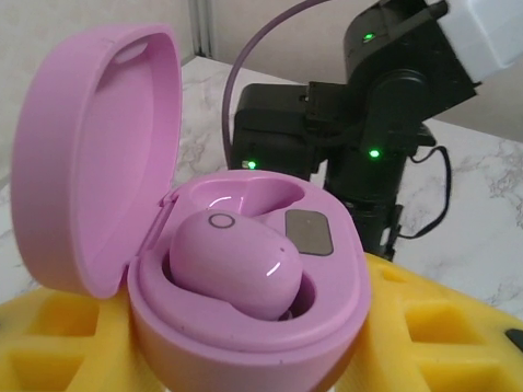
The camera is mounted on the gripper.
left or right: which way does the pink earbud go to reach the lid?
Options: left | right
left
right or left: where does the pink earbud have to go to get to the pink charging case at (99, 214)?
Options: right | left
left
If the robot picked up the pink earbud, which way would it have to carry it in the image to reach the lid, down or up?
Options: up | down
up
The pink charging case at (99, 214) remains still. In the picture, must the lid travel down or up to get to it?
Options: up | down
down
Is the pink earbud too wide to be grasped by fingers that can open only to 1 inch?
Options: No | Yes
No
